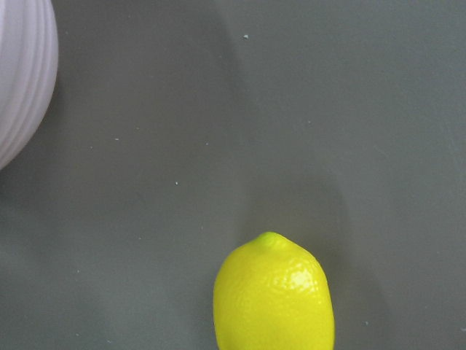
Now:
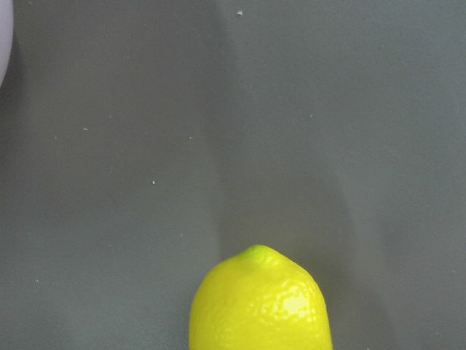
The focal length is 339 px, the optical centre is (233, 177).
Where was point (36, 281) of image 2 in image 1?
[77, 271]
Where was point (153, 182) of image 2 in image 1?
[176, 183]
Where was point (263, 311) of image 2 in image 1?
[275, 283]
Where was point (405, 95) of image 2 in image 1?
[389, 101]
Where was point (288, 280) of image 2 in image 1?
[295, 258]
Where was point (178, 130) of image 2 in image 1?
[196, 137]
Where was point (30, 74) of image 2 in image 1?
[69, 94]
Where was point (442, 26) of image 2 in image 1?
[418, 42]
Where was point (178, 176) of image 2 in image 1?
[197, 177]
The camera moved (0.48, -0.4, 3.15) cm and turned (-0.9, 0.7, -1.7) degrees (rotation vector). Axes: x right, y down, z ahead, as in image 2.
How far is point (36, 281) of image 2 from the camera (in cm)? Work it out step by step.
Match in image 1: (77, 271)
Lens distortion: small
With the camera's turn undone = (77, 271) rotated by (0.9, -0.7, 1.7) degrees = (70, 261)
Parallax in x = 70 − 36 = 34 px
Pixels from centre = 70 − 233 = -163 px
Depth = (focal length × move right − pixels from centre × move ahead) ÷ parallax = (339 × 0.48 − (-163) × 3.15) ÷ 34 = (162.72 − (-513.45)) ÷ 34 = 676.17 ÷ 34 = 19.9 cm
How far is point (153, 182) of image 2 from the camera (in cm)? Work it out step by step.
Match in image 1: (176, 183)
Lens distortion: small
With the camera's turn undone = (176, 183) rotated by (0.9, -0.7, 1.7) degrees = (172, 176)
Parallax in x = 172 − 153 = 19 px
Pixels from centre = 172 − 233 = -61 px
Depth = (focal length × move right − pixels from centre × move ahead) ÷ parallax = (339 × 0.48 − (-61) × 3.15) ÷ 19 = (162.72 − (-192.15)) ÷ 19 = 354.87 ÷ 19 = 18.7 cm
